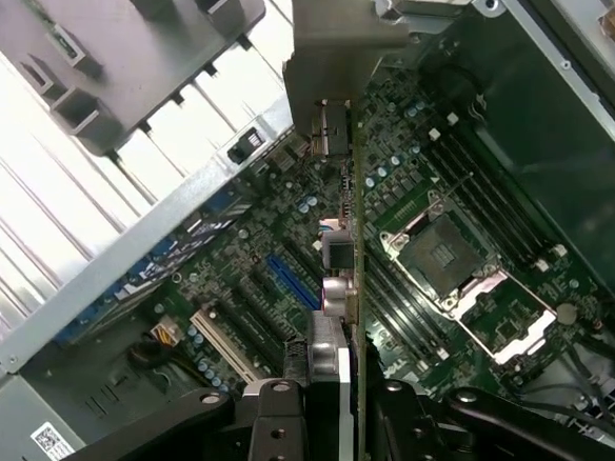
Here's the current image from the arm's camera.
* **true distance the empty CPU socket @ <437, 258> to pixel <388, 7> (centimeters):** 21.5
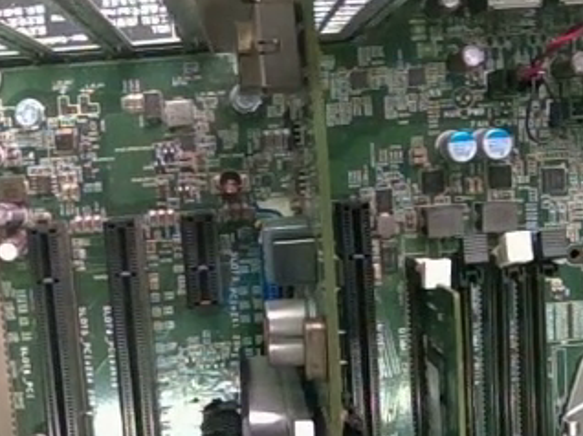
* **true distance pixel <580, 26> to pixel <158, 361> (centimeters):** 13.7
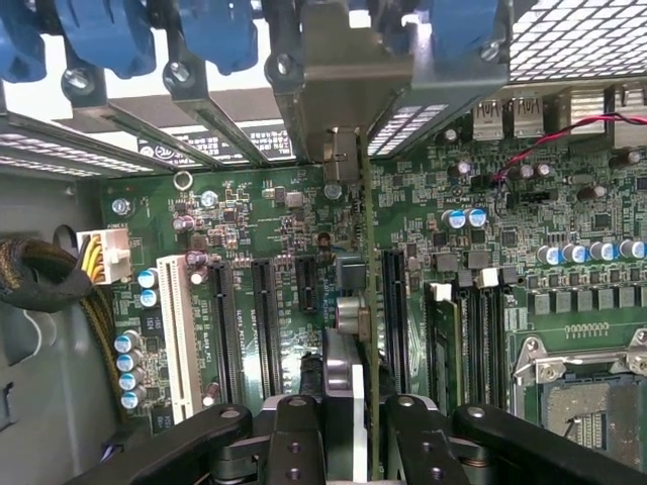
* **true distance the green motherboard @ <263, 244> to pixel <569, 188> (centimeters):** 15.0
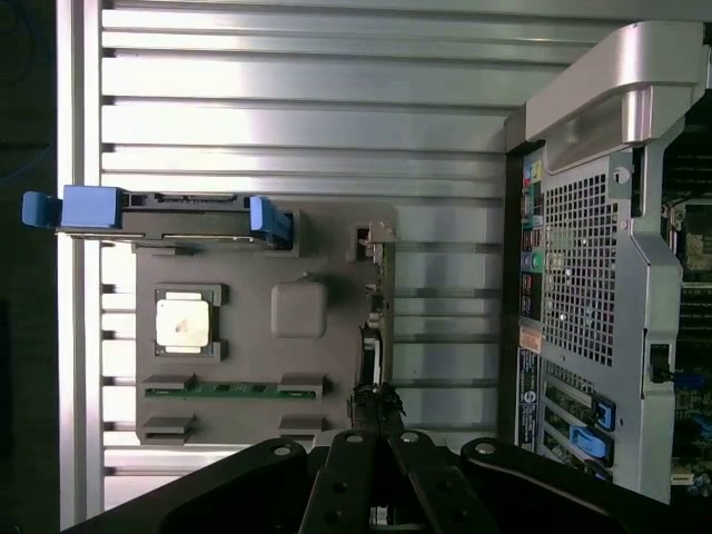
* **true distance pixel <40, 158> to the gpu @ <373, 323> (centimeters):** 137.7
